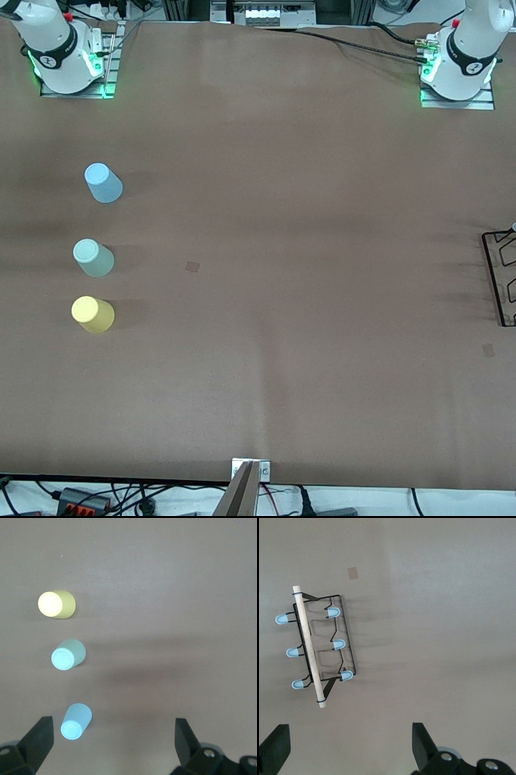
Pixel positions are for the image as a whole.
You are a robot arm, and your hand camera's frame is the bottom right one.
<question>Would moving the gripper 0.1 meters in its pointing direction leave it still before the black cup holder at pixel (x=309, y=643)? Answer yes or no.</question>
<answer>yes</answer>
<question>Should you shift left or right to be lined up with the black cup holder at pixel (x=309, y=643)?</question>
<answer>left</answer>
